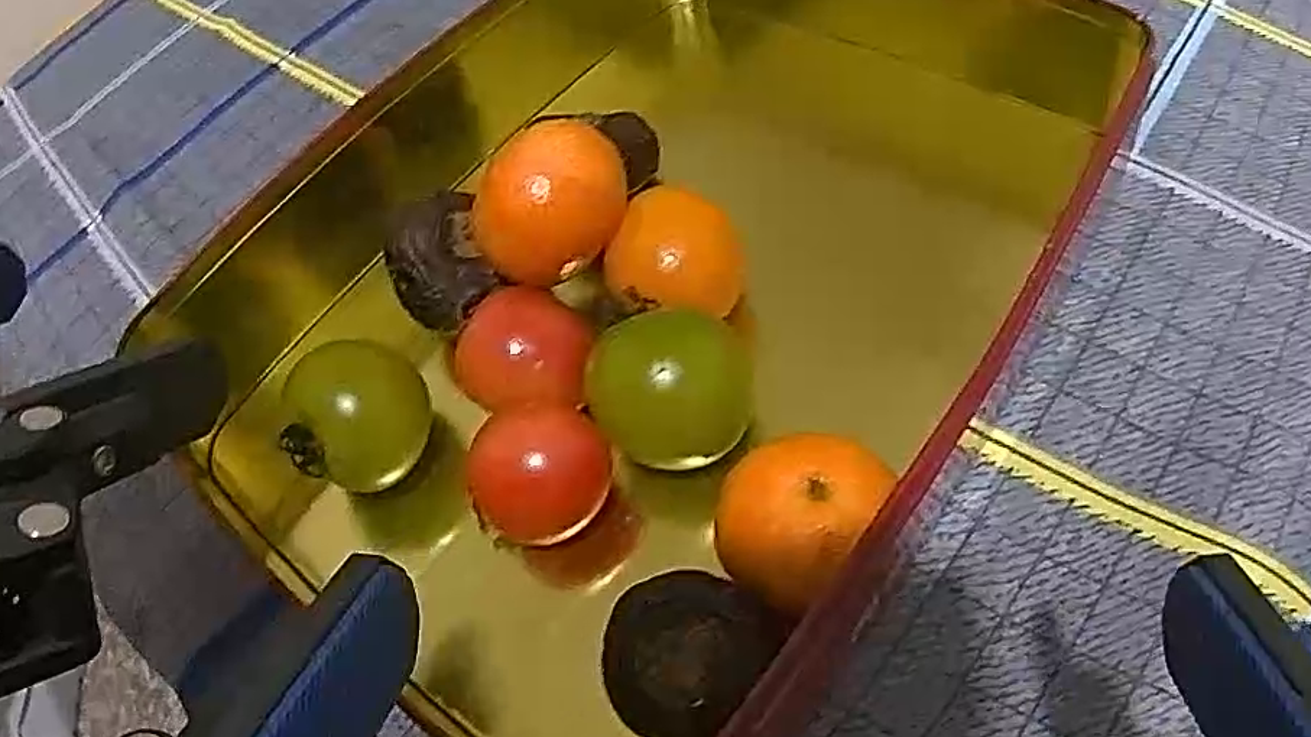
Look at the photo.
Is the width of the small orange near column 549, row 201 larger than 7 cm?
1. Yes 2. No
2
Is the small orange near column 549, row 201 sitting left or right of the tray near column 904, row 116 in the photo?
1. right 2. left
2
